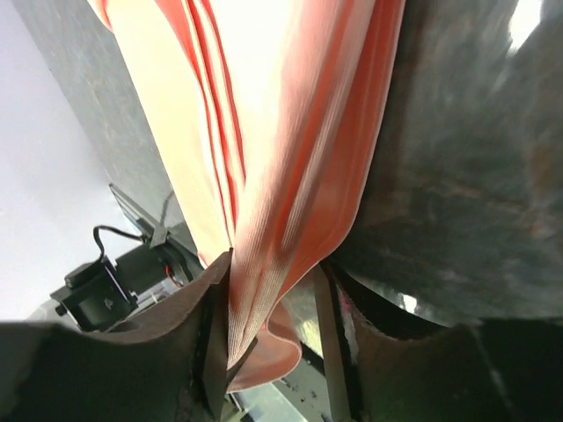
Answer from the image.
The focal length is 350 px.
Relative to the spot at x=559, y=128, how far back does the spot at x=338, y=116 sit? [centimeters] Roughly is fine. 3 centimeters
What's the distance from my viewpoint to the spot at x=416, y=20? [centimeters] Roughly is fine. 7 centimeters
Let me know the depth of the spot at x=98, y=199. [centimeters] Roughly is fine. 73 centimeters
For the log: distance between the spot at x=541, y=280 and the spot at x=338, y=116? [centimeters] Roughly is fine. 6 centimeters
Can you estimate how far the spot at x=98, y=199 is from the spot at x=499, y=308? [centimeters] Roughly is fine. 78 centimeters
